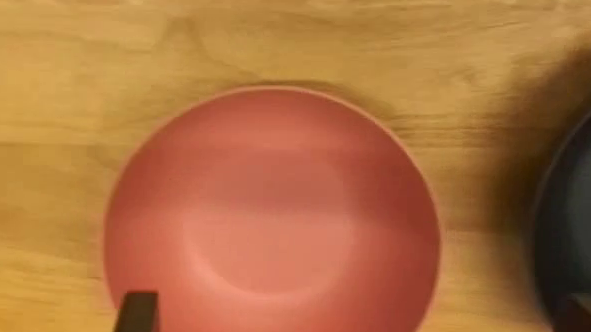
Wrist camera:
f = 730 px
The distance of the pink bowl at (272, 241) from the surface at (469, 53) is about fifteen centimetres.
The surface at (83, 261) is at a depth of forty-four centimetres.
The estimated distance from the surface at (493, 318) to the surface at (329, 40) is nineteen centimetres.
